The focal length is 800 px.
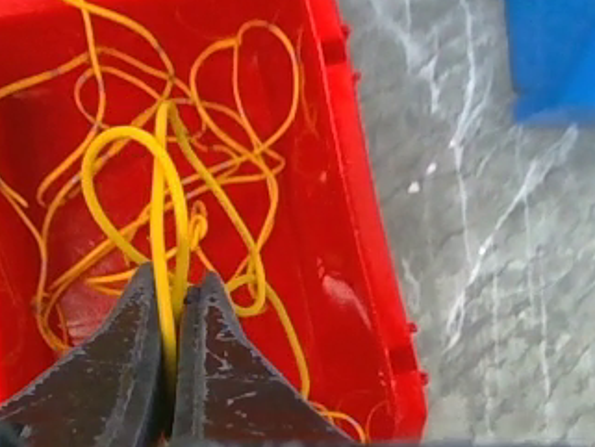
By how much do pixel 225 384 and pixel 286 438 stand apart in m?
0.01

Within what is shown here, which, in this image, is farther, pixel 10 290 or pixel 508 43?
pixel 508 43

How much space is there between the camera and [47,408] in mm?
81

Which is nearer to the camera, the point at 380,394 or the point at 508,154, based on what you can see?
the point at 380,394

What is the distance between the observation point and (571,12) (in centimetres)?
26.5

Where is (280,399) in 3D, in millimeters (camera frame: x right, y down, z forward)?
(-2, 19, 87)

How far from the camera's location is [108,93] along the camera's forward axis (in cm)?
27.6

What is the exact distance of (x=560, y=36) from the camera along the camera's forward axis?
0.27 metres

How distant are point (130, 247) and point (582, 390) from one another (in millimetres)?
180

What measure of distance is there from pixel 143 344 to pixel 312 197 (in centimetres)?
15.8

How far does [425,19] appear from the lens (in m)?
0.32

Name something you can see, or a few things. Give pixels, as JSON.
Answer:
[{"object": "yellow cables", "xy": [177, 186]}]

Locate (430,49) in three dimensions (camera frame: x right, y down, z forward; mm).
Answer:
(52, -69, 320)

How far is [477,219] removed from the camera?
1.041 feet

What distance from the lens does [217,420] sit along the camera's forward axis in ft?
0.26

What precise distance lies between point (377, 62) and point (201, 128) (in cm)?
8.0

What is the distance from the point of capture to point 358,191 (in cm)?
22.8

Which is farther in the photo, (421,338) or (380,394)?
(421,338)
